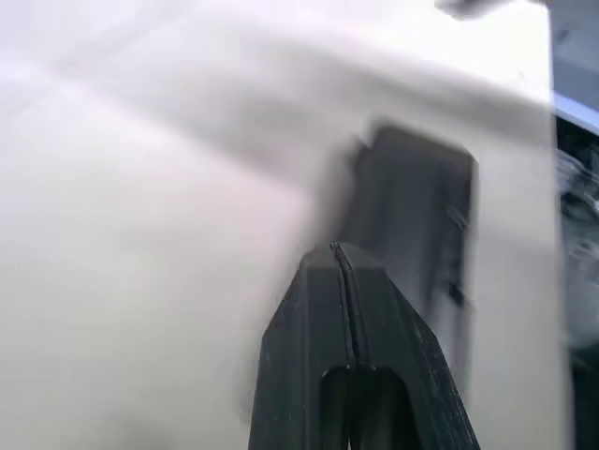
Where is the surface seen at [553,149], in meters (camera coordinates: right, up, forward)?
(0.251, 0.076, 0.362)

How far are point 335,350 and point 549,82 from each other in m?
0.526

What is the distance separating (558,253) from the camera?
0.270 meters

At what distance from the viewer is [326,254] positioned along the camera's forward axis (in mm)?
78

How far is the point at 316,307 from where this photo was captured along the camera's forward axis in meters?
0.064

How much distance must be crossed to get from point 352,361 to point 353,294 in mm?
14

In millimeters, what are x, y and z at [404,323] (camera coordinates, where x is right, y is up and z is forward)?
(18, -17, 65)

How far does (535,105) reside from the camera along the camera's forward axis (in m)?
0.405

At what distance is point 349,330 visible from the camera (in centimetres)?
6.1

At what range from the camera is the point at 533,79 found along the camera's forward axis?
17.41 inches

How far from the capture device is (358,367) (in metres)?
0.057

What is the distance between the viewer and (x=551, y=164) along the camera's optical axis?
1.130 ft

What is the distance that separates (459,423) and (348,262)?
34 millimetres

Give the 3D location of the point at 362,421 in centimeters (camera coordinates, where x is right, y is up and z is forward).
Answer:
(1.0, -3.2, 6.0)

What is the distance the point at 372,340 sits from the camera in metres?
0.060
